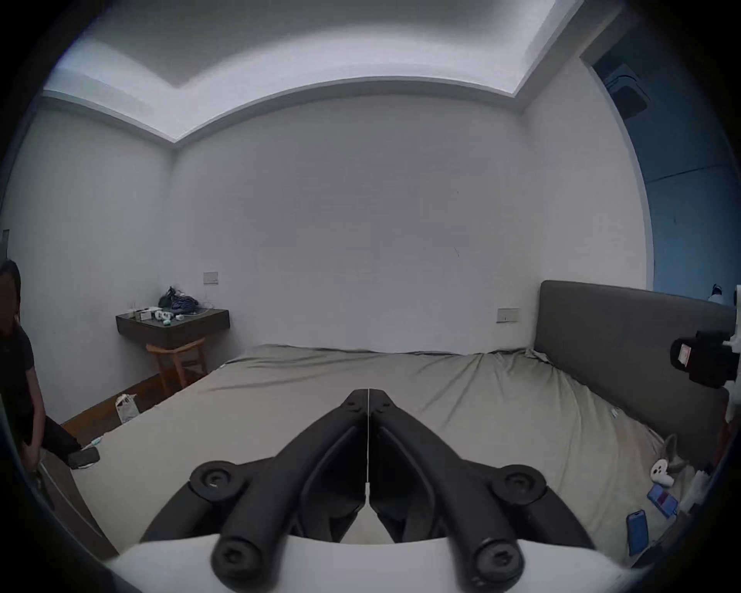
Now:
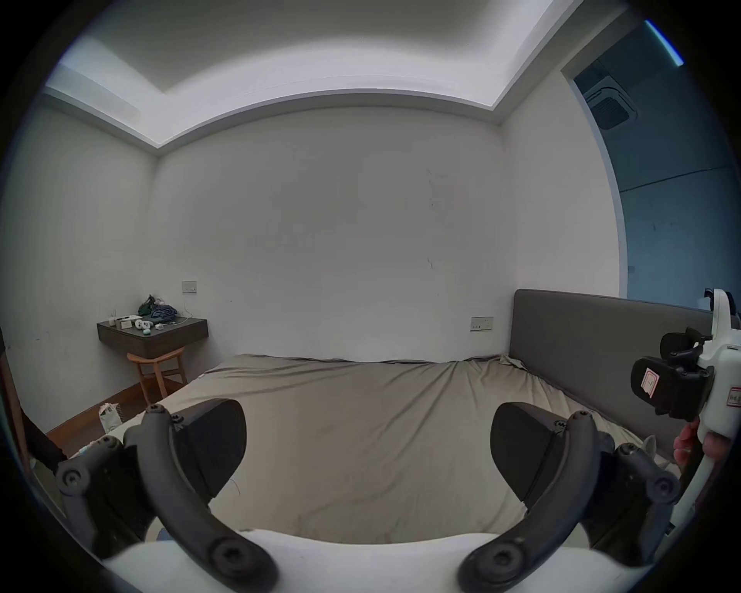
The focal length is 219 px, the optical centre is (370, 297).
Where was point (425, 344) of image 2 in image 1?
[450, 335]
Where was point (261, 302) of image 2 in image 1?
[284, 292]
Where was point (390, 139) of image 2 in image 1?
[412, 127]
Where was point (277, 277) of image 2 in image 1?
[300, 267]
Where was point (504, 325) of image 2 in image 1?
[529, 317]
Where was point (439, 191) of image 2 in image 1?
[464, 179]
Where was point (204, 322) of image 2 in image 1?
[226, 313]
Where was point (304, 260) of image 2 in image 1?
[328, 249]
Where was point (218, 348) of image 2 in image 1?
[240, 339]
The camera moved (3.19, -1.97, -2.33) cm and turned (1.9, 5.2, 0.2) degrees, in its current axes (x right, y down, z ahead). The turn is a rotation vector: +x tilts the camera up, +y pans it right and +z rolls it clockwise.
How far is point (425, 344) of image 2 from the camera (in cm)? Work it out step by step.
Same point in image 1: (450, 335)
Lens distortion: small
Without the rotation = (450, 335) rotated by (-1.9, -5.2, -0.2) degrees = (429, 341)
Shift in x = 429 − 425 = 4 px, too small to triangulate
Estimated depth ≈ 139.2 cm
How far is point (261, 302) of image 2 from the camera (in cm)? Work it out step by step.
Same point in image 1: (284, 292)
Lens distortion: too large to triangulate
Estimated depth ≈ 136.5 cm
